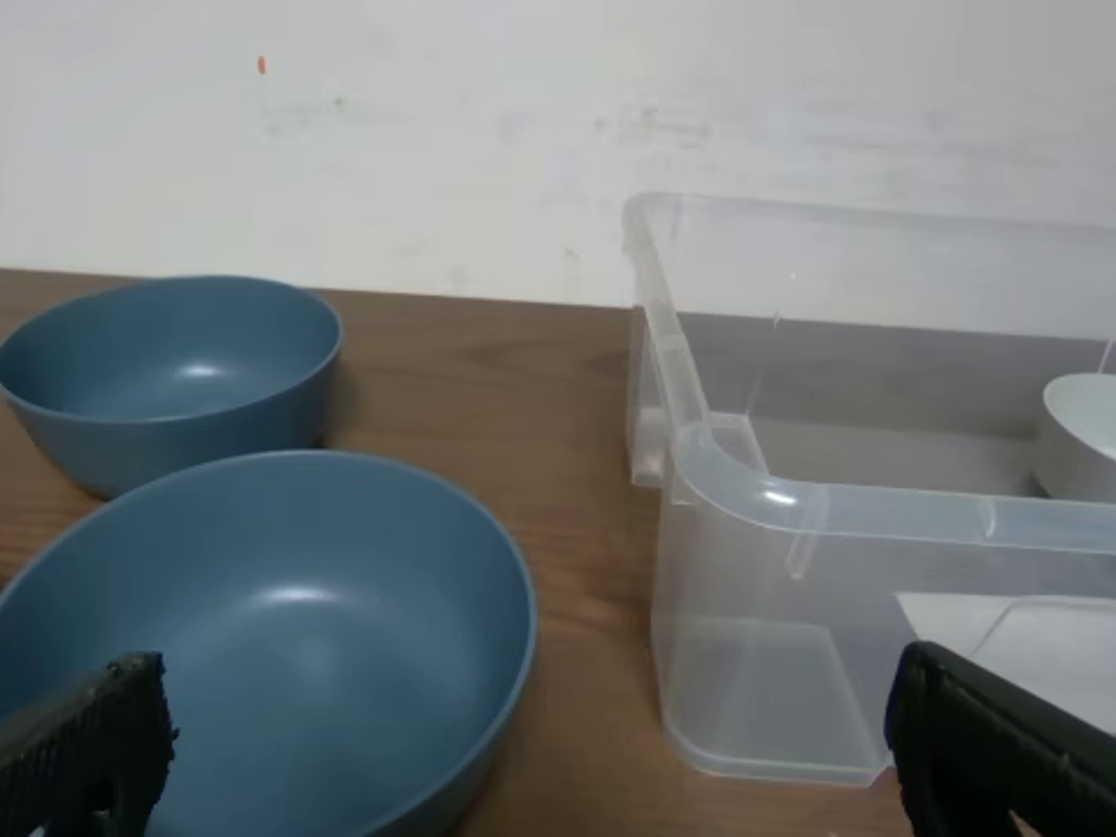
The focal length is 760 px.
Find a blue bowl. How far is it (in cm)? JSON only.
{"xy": [166, 375], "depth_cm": 46.2}
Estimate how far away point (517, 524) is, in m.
0.38
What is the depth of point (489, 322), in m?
0.58
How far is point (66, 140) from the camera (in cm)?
55.8
